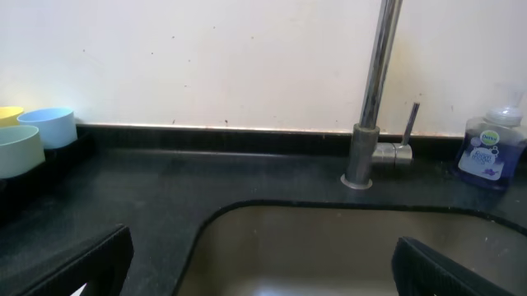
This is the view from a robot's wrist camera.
- Suppose the tap stays put and the white cup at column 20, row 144 is blown toward it. Would the white cup drift to the right in the photo?
- Yes
- Camera's view: is leftward or rightward the way to push the tap so it ends up touching the white cup?
- Leftward
